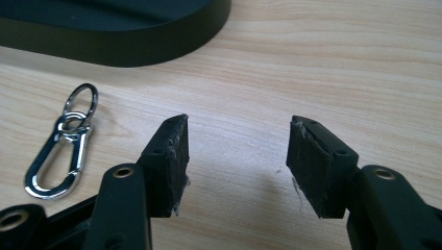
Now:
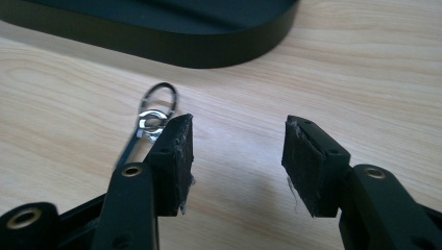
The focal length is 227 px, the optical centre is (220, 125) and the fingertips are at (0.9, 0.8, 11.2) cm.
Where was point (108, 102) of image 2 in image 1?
[30, 107]
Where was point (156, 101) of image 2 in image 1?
[78, 102]
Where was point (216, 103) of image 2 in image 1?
[144, 101]
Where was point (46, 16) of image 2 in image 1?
out of view
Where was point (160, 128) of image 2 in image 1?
[80, 130]
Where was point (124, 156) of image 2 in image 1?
[37, 162]
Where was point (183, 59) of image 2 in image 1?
[114, 58]
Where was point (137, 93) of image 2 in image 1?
[62, 96]
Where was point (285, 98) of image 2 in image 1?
[215, 91]
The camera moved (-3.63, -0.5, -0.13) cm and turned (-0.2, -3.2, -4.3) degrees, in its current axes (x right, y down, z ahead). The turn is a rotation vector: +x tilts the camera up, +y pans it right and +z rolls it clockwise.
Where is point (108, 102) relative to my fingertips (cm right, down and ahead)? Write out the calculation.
In image 1: (30, 107)
Lens distortion: small
Without the rotation = (30, 107) rotated by (0.2, 3.2, 4.3) degrees = (52, 94)
Disparity in x = 52 − 108 = -56 px
Pixels from centre = 52 − 220 = -168 px
Depth = (focal length × move right − pixels from centre × move ahead) ÷ disparity = (227 × (-3.63) − (-168) × (-0.13)) ÷ (-56) = (-824.01 − 21.84) ÷ (-56) = -845.85 ÷ (-56) = 15.1 cm
Right of the camera = (x − centre x) × depth ÷ focal length = (108 − 220) × 15.1 ÷ 227 = -7.5 cm
Down from the camera = (y − centre y) × depth ÷ focal length = (102 − 125) × 15.1 ÷ 227 = -1.5 cm
Offset = (right, down, depth) − fingertips = (-7.5, -1.5, 15.1) − (0.9, 0.8, 11.2) = (-8.4, -2.3, 3.9) cm
If I closed now, would that point be between the fingertips? no
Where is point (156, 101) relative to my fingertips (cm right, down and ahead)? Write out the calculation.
In image 1: (78, 102)
Lens distortion: small
Without the rotation = (78, 102) rotated by (0.2, 3.2, 4.3) degrees = (97, 92)
Disparity in x = 97 − 156 = -59 px
Pixels from centre = 97 − 220 = -123 px
Depth = (focal length × move right − pixels from centre × move ahead) ÷ disparity = (227 × (-3.63) − (-123) × (-0.13)) ÷ (-59) = (-824.01 − 15.99) ÷ (-59) = -840 ÷ (-59) = 14.2 cm
Right of the camera = (x − centre x) × depth ÷ focal length = (156 − 220) × 14.2 ÷ 227 = -4.0 cm
Down from the camera = (y − centre y) × depth ÷ focal length = (101 − 125) × 14.2 ÷ 227 = -1.5 cm
Offset = (right, down, depth) − fingertips = (-4.0, -1.5, 14.2) − (0.9, 0.8, 11.2) = (-4.9, -2.3, 3.0) cm
If I closed now, would that point be between the fingertips? no
